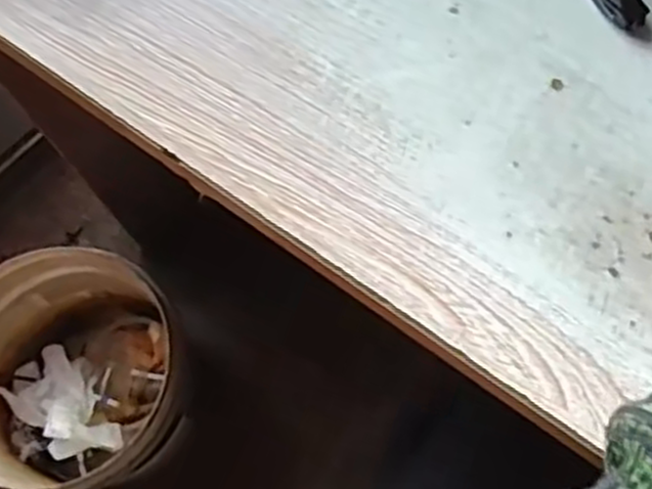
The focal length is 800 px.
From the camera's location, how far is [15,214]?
1.185m

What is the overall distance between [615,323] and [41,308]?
32.01 inches

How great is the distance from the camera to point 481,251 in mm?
362

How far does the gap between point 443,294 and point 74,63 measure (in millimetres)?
218

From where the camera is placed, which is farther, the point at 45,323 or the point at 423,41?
the point at 45,323

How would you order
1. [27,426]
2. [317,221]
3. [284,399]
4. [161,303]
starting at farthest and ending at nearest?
[284,399] → [27,426] → [161,303] → [317,221]

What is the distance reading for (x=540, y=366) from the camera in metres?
0.344

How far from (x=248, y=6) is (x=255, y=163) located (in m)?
0.091

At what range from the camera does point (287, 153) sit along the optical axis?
382 mm

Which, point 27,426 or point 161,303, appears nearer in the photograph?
point 161,303

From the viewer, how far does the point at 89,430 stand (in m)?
0.969

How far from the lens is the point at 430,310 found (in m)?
0.355

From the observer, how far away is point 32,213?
3.936ft

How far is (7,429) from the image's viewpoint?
1001mm

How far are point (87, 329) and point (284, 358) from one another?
26.8cm

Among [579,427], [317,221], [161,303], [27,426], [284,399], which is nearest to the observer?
[579,427]

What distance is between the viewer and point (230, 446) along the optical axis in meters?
1.132

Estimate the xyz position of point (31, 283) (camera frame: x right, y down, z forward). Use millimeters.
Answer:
(-345, 45, 975)

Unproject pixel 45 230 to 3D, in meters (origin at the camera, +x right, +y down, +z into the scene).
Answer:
(-0.413, -0.022, 1.222)

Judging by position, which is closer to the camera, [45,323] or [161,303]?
[161,303]

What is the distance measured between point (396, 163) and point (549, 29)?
10.8 centimetres

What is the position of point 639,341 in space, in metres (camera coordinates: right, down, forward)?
(0.136, 0.042, 0.343)

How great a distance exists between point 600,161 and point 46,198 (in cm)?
99.5
